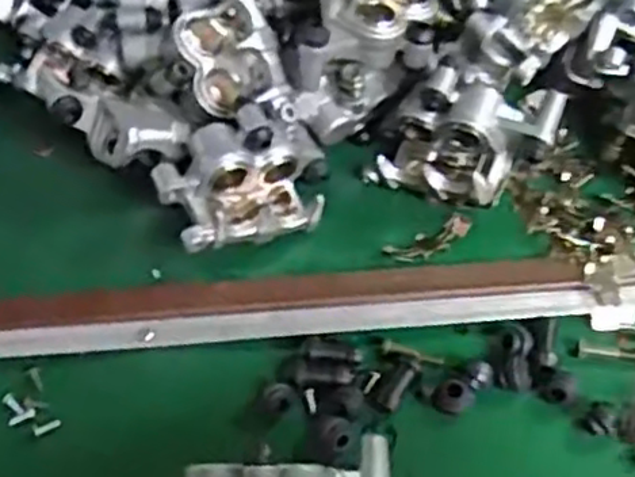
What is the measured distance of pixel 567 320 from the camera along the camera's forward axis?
1.489 ft

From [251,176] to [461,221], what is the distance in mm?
127

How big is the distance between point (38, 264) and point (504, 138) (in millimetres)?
287

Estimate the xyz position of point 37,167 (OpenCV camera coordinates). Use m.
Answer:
(-0.182, -0.046, 0.548)

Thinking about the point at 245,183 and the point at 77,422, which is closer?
the point at 77,422

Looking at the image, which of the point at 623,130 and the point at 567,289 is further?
the point at 623,130

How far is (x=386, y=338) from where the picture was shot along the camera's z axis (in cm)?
45.4

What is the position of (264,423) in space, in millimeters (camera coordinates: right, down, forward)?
(-27, 95, 432)

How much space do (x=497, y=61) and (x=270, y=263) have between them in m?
0.194

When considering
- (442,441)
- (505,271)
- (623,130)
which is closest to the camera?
(442,441)

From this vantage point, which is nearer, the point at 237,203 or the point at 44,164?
the point at 237,203

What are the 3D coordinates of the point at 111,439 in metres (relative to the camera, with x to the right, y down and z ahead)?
(-0.103, 0.101, 0.424)

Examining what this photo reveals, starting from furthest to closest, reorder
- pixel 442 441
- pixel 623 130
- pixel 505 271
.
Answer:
pixel 623 130
pixel 505 271
pixel 442 441

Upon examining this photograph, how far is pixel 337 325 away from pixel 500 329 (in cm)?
8.9

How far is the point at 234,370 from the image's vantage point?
1.465 ft

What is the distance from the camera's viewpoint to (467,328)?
45.8 centimetres

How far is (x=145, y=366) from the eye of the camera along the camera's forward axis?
0.445m

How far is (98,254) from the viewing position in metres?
0.507

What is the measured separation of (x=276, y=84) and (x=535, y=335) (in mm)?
206

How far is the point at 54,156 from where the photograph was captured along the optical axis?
0.553 m

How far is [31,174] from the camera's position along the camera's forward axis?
21.45 inches

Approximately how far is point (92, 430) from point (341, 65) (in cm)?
25.1

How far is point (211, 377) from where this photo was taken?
1.458ft
